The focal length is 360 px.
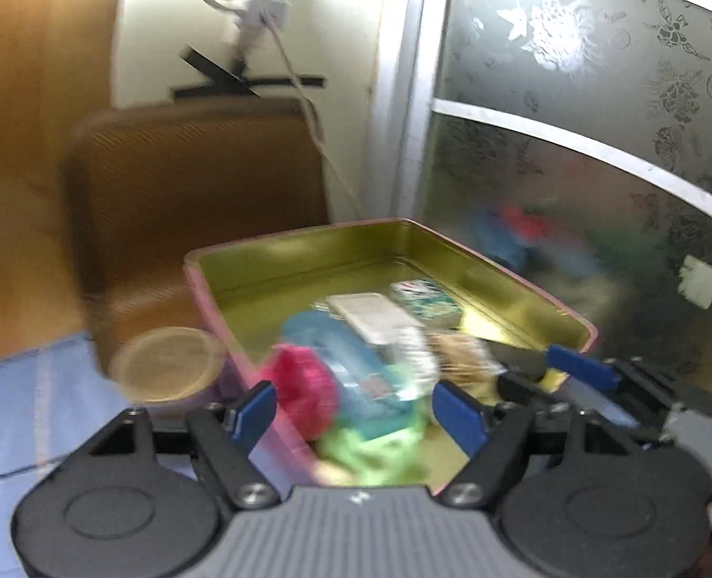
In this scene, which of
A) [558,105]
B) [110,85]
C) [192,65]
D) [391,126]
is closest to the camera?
[110,85]

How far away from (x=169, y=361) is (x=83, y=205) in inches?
9.40

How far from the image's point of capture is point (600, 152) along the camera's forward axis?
34.9 cm

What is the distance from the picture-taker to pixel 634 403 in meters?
0.16

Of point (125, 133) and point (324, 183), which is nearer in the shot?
point (125, 133)

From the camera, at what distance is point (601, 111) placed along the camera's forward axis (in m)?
0.33

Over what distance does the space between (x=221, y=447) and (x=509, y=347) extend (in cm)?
33.6

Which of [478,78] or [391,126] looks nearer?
[478,78]

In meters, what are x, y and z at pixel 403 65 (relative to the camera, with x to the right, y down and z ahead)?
(0.076, -0.369, 0.499)

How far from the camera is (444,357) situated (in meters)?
0.28

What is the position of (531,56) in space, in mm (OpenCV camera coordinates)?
(242, -327, 373)

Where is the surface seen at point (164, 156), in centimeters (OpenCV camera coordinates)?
(-22.1, -15.5, 34.8)

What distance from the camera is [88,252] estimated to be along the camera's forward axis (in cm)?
32.9

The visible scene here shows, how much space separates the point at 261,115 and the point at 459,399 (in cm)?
42.6

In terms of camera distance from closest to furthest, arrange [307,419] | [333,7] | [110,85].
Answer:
[307,419], [110,85], [333,7]

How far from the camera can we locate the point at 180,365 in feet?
0.75

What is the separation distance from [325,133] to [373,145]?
9.6 centimetres

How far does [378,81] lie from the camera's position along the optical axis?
52.4cm

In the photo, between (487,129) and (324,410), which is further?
(487,129)

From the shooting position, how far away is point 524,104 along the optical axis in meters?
0.41

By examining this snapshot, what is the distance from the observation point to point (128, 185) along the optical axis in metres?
0.33

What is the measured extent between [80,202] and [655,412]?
53.8cm

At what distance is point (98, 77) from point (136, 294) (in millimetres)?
269
